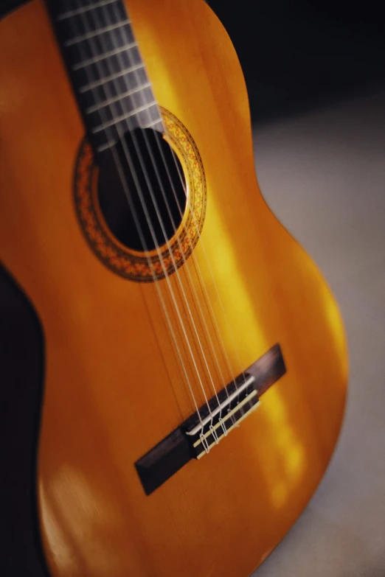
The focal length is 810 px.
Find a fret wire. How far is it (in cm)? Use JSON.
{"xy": [96, 32], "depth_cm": 55.2}
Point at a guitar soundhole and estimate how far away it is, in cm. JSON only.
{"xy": [142, 191], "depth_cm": 59.4}
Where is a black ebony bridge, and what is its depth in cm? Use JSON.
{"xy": [210, 421], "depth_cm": 63.0}
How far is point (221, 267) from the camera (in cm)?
64.4
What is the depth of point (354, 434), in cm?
81.2
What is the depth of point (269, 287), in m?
0.680
